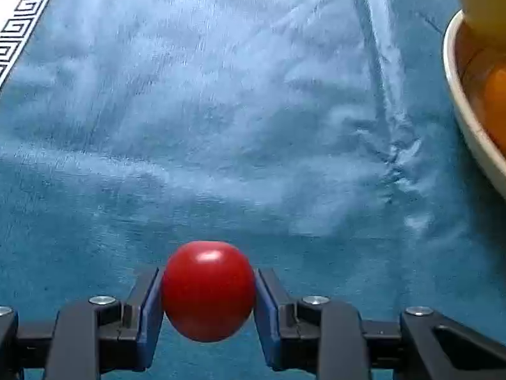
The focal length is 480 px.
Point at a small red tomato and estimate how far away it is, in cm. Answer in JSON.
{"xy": [206, 280], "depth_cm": 12.8}
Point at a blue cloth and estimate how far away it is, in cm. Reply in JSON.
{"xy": [260, 100], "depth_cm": 26.5}
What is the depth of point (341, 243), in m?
0.21
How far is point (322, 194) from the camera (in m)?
0.23
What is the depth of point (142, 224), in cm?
22.2
